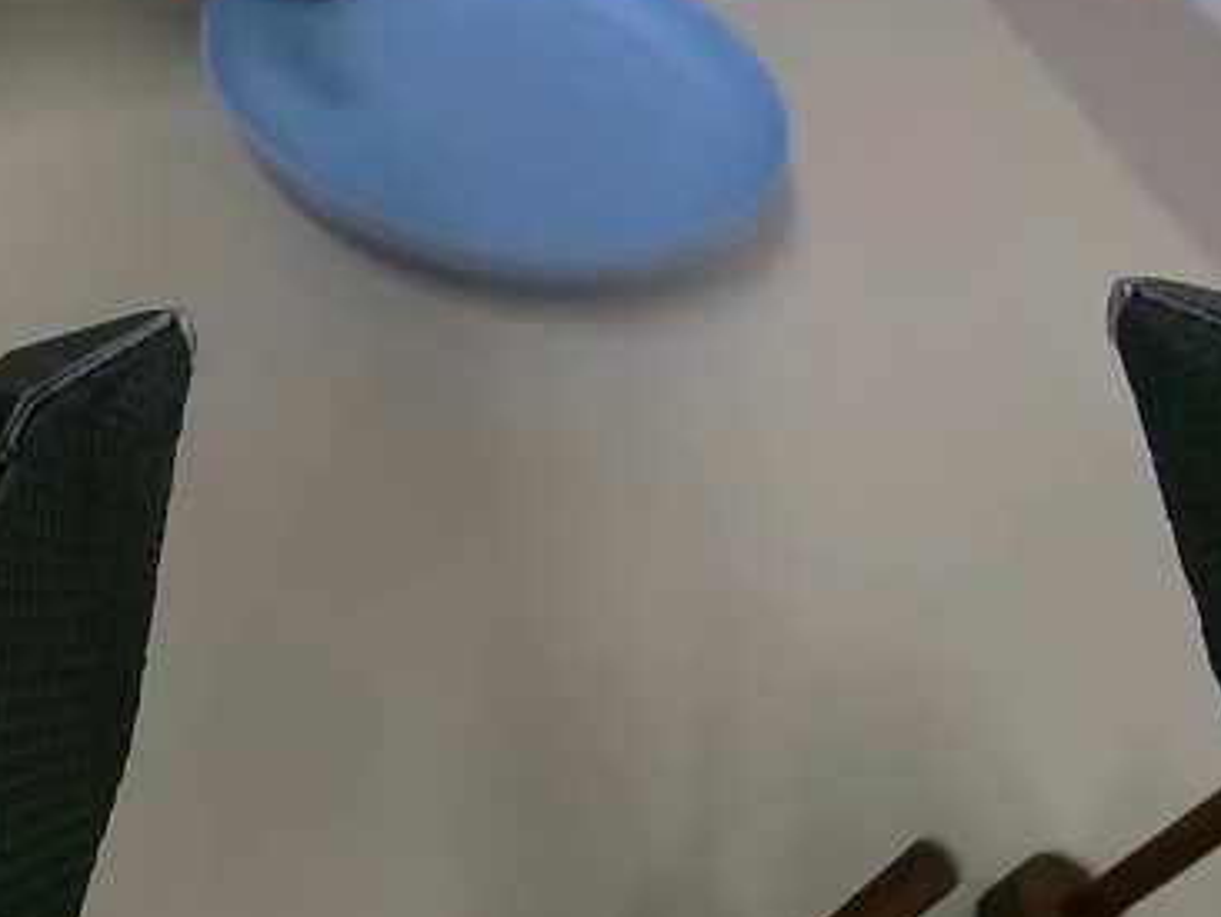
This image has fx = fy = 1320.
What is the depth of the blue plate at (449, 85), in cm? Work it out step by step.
Real size: about 20.3 cm
Edges: (206, 16), (790, 183)
Size in pixels = sqrt((790 - 206)^2 + (183 - 16)^2) = 607 px
Distance = focal length * real size / size in pixels = 1320 * 20.3 / 607 = 44.1 cm
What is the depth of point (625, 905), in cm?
26.7
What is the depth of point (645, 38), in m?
0.519
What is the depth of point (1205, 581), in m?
0.089
